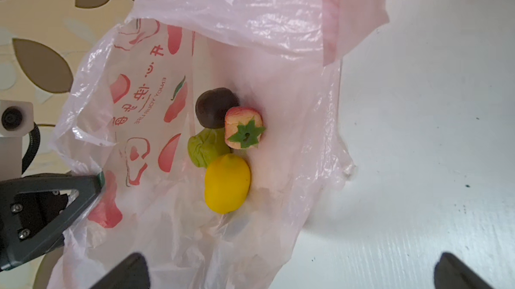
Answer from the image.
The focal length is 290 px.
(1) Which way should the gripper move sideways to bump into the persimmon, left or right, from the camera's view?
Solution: left
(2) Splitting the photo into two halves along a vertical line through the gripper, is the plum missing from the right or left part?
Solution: right
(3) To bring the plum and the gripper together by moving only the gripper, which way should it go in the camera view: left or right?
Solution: left
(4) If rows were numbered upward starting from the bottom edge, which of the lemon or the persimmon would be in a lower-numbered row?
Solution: the lemon
